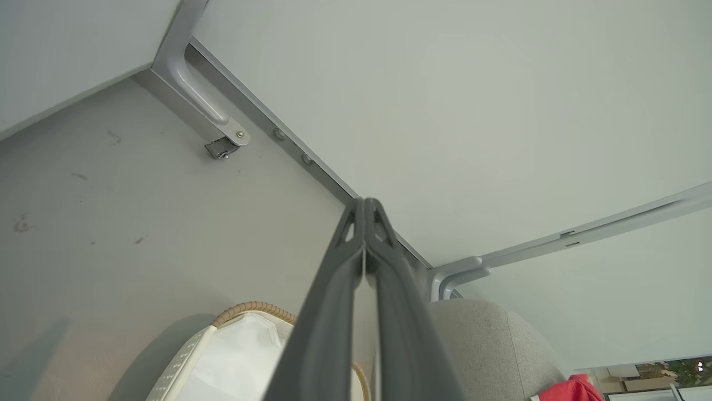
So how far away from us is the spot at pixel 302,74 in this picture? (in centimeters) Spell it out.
Fifty-six centimetres

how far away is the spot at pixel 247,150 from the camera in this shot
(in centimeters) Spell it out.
Sixty-three centimetres

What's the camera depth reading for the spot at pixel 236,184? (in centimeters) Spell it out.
Fifty-seven centimetres

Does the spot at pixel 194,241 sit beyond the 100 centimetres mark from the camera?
Nope

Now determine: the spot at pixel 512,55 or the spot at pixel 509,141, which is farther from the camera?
The spot at pixel 509,141

